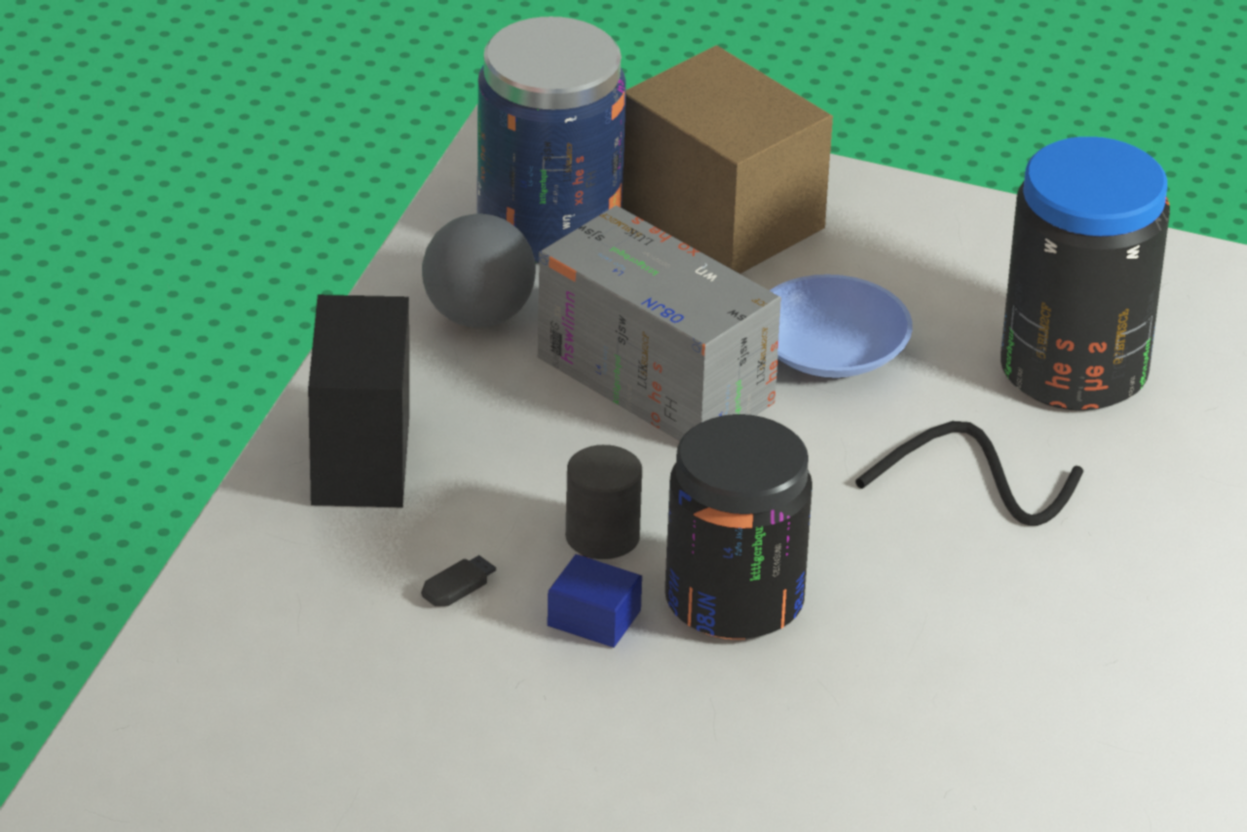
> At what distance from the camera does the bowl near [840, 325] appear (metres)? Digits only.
2.56
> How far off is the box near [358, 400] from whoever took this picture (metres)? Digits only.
2.37
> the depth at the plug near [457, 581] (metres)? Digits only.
2.36
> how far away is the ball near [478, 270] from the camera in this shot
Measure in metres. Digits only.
2.51
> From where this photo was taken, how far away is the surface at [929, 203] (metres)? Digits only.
2.66
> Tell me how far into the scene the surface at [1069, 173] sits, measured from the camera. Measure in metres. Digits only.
2.45
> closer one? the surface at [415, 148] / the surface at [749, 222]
surface at [749, 222]
